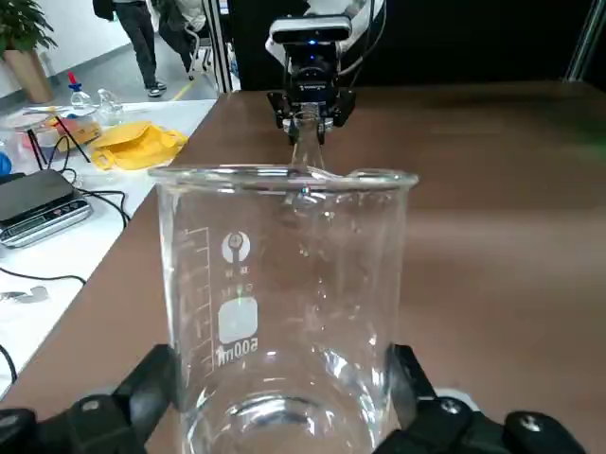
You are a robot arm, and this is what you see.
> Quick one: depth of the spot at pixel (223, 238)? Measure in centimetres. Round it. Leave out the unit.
16
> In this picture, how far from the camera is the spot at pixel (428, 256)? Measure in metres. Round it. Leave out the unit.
0.54
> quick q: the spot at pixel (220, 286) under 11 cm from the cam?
no
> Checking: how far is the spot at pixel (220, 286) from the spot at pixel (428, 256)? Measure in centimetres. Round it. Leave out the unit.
44
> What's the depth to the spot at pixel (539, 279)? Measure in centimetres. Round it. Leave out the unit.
49
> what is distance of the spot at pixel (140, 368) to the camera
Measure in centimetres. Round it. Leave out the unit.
12
